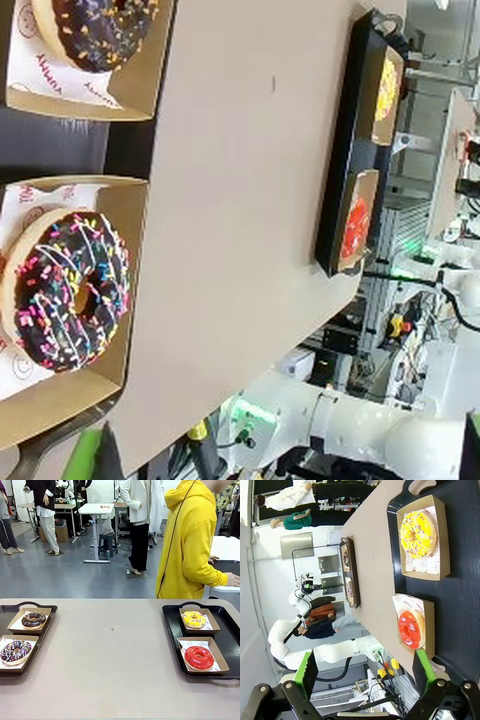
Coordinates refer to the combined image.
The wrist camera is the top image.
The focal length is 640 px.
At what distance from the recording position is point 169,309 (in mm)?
535

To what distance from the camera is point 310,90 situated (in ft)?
2.380

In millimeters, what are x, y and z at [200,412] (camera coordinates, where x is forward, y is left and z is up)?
(635, 42, -177)

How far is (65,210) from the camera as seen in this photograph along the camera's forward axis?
0.336 metres

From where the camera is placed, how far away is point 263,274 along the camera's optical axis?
2.362 feet

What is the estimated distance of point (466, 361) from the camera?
9.308ft

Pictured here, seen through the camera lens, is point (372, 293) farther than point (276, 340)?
Yes

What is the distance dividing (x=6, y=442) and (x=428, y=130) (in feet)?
10.070

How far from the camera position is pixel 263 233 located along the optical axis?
693 mm

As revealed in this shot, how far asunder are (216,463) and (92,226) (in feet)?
2.462

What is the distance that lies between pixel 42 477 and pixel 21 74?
267 mm

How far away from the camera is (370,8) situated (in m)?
0.876

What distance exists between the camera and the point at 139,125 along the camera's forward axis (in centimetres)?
40.2

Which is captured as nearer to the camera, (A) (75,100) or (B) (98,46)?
(B) (98,46)

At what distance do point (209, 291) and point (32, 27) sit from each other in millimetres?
342

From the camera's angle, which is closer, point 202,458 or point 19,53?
point 19,53

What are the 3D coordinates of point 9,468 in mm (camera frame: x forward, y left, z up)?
(361, 146, -141)
